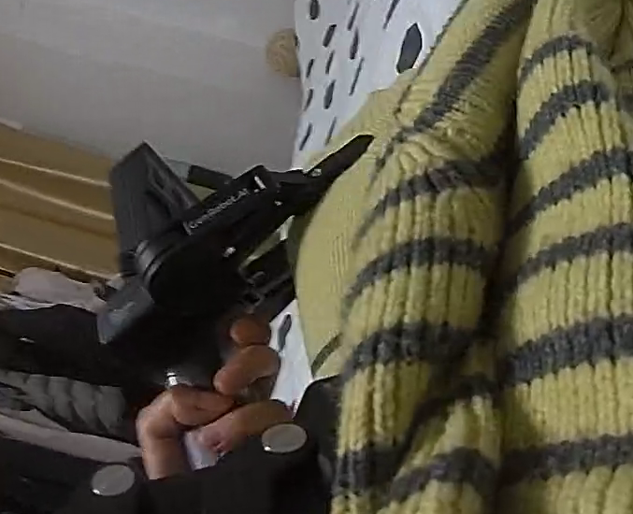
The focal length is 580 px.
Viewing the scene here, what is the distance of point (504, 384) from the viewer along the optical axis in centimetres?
8.0

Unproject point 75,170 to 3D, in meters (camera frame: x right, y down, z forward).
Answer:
(-1.085, -0.339, 2.373)

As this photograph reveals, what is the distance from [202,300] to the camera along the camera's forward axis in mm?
330

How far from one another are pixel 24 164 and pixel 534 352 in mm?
2643

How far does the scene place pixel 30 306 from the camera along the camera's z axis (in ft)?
5.695

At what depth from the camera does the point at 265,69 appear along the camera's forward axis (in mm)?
2356

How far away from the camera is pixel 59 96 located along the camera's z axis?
2.356 meters

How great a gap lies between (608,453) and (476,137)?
0.195ft

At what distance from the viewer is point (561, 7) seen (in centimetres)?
10.7

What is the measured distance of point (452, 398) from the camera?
3.20 inches

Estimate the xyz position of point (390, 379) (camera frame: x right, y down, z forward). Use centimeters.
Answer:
(1.0, 1.8, 8.2)

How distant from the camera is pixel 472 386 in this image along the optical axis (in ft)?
0.268

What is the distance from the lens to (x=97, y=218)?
91.30 inches

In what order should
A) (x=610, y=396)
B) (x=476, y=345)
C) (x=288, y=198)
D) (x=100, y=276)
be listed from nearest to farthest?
(x=610, y=396), (x=476, y=345), (x=288, y=198), (x=100, y=276)

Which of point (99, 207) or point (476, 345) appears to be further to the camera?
point (99, 207)

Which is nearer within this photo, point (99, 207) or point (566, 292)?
point (566, 292)

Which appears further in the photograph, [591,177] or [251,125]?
[251,125]

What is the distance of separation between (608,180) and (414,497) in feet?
0.180

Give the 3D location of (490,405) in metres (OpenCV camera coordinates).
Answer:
(0.024, 0.022, 0.079)

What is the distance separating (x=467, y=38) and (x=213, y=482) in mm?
97

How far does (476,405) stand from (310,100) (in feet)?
4.448

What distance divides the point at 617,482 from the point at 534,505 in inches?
0.47

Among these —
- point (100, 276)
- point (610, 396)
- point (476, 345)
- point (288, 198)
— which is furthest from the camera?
point (100, 276)
